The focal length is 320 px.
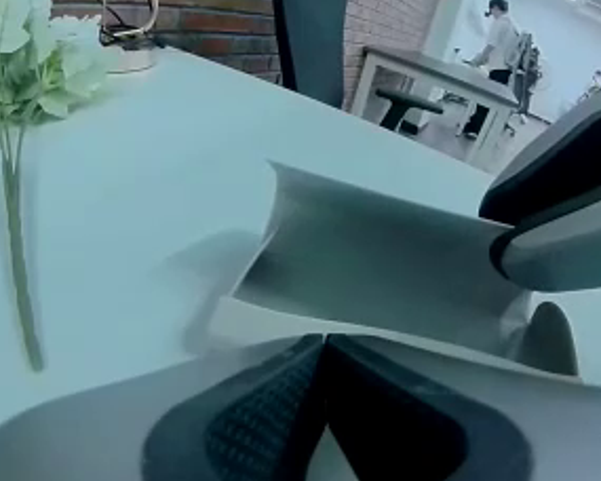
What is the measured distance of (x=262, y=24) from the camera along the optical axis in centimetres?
78.8

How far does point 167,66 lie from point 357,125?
0.283 metres

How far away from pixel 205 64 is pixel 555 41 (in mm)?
5371

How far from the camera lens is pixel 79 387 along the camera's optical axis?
0.097 meters

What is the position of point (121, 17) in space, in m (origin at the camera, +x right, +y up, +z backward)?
(-0.361, 0.416, -0.487)

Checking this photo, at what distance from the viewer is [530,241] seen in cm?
9.6

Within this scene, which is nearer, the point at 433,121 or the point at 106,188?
the point at 106,188

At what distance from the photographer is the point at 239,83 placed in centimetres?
39.3

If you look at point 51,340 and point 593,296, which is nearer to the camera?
point 51,340

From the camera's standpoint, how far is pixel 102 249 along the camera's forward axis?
0.144m

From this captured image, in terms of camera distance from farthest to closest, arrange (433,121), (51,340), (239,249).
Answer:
(433,121) > (239,249) > (51,340)

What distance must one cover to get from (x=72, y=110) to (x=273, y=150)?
18.7cm

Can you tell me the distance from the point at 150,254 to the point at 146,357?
0.054m

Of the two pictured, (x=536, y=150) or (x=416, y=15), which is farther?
(x=416, y=15)

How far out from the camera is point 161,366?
112 millimetres

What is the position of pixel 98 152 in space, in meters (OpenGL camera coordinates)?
(-0.145, 0.058, -0.203)

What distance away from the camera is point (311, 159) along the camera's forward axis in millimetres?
262

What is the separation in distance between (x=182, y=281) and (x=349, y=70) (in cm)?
154.3

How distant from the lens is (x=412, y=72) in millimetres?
1340

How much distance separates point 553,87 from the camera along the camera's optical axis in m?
3.557

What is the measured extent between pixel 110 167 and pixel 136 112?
3.97 inches

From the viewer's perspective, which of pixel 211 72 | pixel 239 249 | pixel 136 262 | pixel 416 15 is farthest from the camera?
pixel 416 15

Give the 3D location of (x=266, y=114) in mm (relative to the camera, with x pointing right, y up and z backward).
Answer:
(-38, 133, -323)
